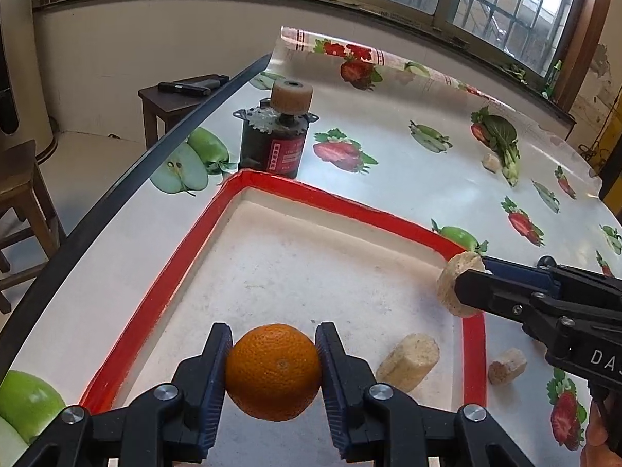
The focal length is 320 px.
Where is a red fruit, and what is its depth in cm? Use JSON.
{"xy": [343, 155], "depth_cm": 34.1}
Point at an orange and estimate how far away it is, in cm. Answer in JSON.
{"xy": [272, 366], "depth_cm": 9.8}
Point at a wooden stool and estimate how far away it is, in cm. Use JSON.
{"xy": [18, 185], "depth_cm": 62.8}
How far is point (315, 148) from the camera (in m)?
0.342
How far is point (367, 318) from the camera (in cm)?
20.5
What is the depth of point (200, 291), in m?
0.201
